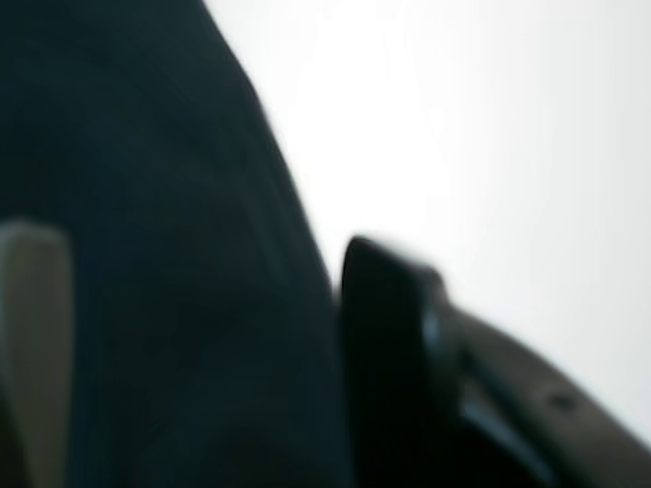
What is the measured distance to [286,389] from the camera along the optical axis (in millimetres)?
160

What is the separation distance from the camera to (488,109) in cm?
23.3

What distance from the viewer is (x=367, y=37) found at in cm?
22.8

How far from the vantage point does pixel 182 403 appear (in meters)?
0.153

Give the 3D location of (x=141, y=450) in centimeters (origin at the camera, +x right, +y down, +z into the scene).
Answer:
(-3.8, 4.2, 14.8)

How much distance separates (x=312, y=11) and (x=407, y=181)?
5.6cm

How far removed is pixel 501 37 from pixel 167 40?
0.351 feet

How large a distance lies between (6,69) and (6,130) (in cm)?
1.5

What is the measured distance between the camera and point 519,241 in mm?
221

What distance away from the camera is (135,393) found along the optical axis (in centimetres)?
15.1

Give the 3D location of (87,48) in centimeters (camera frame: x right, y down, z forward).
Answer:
(-5.6, -4.5, 17.5)

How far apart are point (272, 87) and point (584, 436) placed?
0.511 feet

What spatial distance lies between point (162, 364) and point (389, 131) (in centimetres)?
10.0

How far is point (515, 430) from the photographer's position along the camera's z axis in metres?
0.077

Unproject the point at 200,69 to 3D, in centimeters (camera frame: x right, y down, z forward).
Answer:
(-3.1, -4.1, 18.5)

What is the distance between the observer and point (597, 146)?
241 mm

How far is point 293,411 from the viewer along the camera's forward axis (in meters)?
0.158
